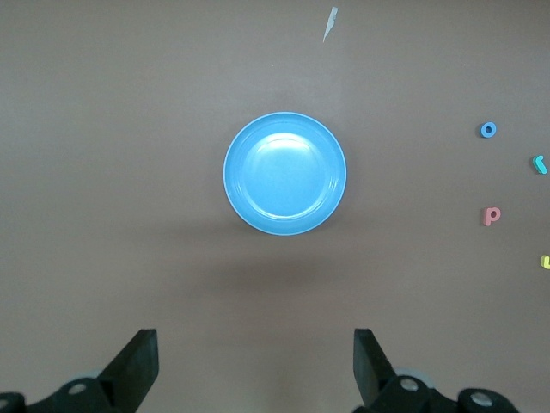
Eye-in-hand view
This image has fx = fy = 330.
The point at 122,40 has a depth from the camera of 51.9 cm.
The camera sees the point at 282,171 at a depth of 55.2 cm.
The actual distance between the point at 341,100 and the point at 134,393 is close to 51.0 cm.
